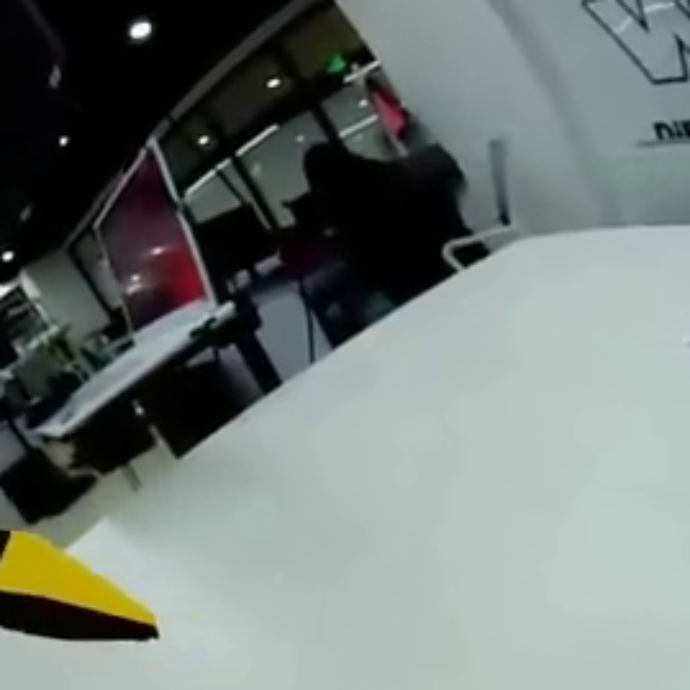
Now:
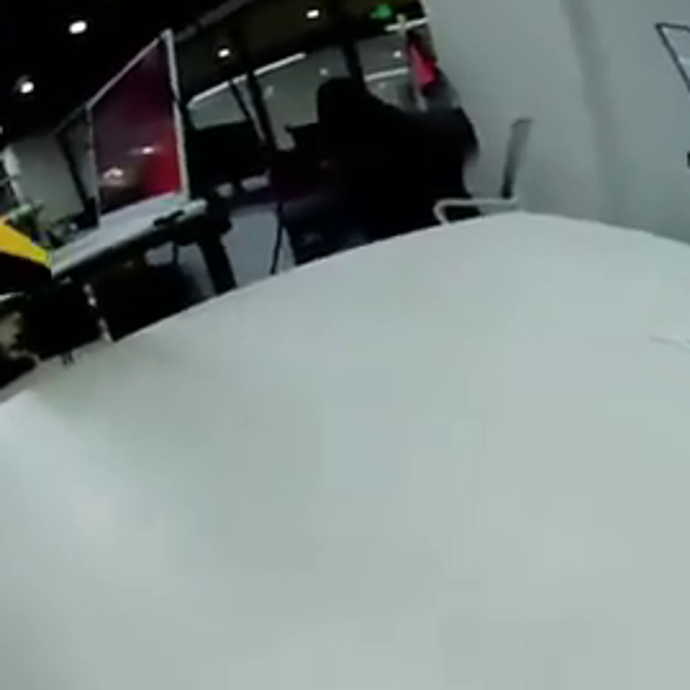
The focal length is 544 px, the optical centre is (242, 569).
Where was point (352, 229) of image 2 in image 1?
[373, 293]
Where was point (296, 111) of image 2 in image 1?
[287, 184]
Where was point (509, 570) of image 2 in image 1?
[586, 631]
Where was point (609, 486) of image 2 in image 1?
[666, 519]
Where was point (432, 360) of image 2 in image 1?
[478, 426]
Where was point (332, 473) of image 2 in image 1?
[406, 565]
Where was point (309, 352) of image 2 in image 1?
[360, 441]
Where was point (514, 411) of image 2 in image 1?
[565, 463]
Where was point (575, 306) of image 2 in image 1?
[599, 331]
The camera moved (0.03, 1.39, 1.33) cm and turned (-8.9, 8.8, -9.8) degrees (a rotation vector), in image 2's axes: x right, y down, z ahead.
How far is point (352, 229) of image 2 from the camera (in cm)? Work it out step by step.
Match in image 1: (373, 293)
Lens distortion: too large to triangulate
Depth by eye ≈ 163.7 cm
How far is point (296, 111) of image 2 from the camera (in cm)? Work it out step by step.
Match in image 1: (287, 184)
Lens distortion: too large to triangulate
Depth by eye ≈ 250.4 cm
